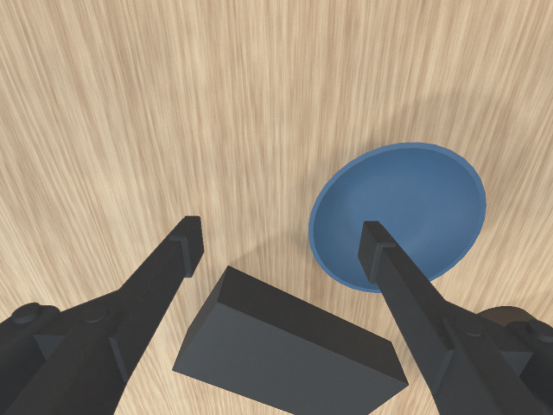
- The bowl located at (408,205): more than 0.32 meters from the lens or not? Write 1 for yes and 0 for no.
= 0
- Is the distance from the camera to the point at (257,230) smaller than the distance from the camera to the point at (177,315)? Write 1 for yes and 0 for no.
= 1
- Depth check: which is nearer the camera, the point at (10,216) or the point at (444,195)?
= point at (444,195)
- Between the point at (511,48) and the point at (208,377), what's closest to the camera?
= point at (511,48)
- For this image, determine the depth of the box located at (287,352). Use m. Leave out the unit.
= 0.182
- I want to know how far the point at (207,214) is from the camera. Use m. Leave out the unit.
= 0.179
- Taking depth into account, what's the distance between the bowl located at (408,205) and the box located at (287,352)? Use m. Leave out the unit.
= 0.129
